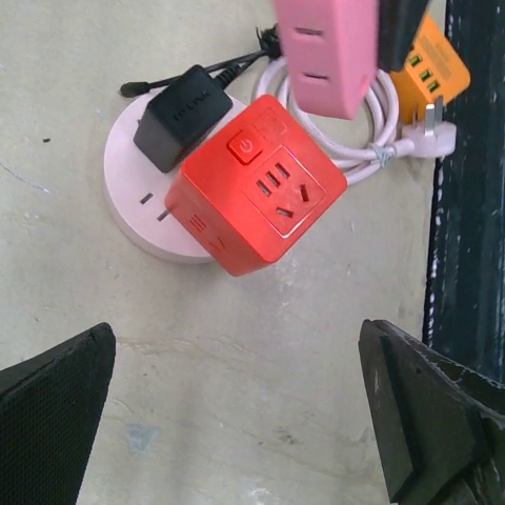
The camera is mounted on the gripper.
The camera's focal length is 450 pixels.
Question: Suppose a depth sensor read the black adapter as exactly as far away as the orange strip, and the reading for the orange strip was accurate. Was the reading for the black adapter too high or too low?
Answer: Too high.

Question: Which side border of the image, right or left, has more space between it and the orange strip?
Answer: Left.

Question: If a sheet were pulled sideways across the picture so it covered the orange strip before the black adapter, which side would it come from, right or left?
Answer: Right.

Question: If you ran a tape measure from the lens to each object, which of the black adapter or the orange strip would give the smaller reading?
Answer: The black adapter.

